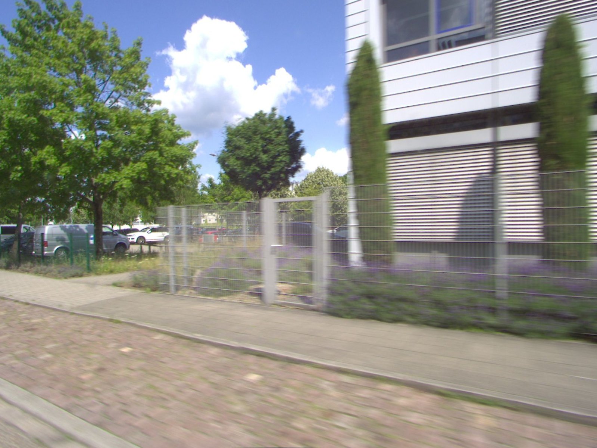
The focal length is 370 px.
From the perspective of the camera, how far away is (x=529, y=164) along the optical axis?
717 centimetres

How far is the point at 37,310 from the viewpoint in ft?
22.0

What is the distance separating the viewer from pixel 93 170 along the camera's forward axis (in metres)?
15.0

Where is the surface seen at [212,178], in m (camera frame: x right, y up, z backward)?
(-6.78, 3.43, -28.46)

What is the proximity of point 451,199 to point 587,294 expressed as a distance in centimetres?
347

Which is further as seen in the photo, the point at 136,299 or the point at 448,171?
the point at 448,171

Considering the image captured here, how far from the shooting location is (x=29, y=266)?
1327 centimetres

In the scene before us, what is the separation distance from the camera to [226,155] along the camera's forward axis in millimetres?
14935

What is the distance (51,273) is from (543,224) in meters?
13.5

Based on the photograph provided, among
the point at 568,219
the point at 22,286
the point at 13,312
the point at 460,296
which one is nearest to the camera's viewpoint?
the point at 460,296

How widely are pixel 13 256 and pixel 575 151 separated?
19.6 m

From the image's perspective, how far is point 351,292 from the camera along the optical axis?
5659 mm

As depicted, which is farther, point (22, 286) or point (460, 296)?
point (22, 286)

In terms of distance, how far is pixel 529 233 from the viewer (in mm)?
7165

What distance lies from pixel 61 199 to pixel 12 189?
359 cm

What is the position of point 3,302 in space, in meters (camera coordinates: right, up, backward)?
(-6.32, -1.63, -7.45)

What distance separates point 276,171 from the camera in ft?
45.7

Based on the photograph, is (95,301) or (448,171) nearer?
(95,301)

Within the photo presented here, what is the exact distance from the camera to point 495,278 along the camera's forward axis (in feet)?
15.7

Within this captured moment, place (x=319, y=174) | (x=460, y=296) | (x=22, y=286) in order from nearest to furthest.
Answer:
(x=460, y=296)
(x=22, y=286)
(x=319, y=174)

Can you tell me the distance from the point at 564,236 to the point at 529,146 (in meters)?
2.24

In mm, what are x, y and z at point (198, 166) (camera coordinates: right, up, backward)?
(-5006, 2761, -18058)

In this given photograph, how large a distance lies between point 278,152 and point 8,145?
9136 millimetres
